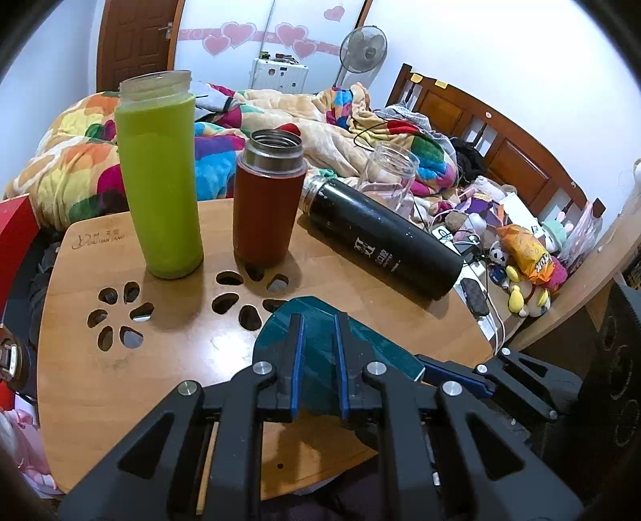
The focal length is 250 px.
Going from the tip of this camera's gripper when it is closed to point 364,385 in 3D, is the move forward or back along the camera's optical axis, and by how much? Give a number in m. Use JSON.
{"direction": "back", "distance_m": 0.056}

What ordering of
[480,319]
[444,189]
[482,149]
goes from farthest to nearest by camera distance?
1. [482,149]
2. [444,189]
3. [480,319]

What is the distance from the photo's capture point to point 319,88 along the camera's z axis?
1.86 meters

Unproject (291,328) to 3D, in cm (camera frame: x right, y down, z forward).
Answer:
(-1.3, 3.1, 10.9)

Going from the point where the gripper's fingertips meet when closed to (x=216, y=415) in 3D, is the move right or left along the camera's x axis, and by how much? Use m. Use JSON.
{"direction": "left", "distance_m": 0.035}

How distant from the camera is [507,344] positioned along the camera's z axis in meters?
0.64

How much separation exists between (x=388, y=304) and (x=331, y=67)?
90.73 inches

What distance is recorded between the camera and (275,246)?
0.24 metres

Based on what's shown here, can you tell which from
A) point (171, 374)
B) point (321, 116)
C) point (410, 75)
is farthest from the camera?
point (410, 75)

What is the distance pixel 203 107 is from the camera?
56.7cm

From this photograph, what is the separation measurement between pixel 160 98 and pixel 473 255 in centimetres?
77.0

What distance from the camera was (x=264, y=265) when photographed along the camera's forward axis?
24.9 centimetres

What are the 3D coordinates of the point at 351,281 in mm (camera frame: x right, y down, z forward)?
(34, 24, 272)

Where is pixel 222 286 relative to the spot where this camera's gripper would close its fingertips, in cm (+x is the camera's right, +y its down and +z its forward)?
(-9.5, -0.8, 9.2)

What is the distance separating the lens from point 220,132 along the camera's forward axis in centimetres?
53.0

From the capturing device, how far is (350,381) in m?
0.08

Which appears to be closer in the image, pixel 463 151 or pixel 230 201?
pixel 230 201

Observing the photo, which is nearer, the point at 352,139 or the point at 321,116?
the point at 352,139

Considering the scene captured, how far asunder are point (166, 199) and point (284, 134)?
4.27 inches

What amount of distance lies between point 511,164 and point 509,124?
21.1 cm

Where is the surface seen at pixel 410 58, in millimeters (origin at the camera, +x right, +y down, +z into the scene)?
(623, -1394, 1201)

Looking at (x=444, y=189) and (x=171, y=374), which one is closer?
(x=171, y=374)

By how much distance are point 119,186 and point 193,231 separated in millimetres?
323

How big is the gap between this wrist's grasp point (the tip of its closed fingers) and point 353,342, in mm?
33

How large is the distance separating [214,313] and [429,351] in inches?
8.69

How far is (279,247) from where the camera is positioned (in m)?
0.24

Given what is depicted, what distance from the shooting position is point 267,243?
0.23m
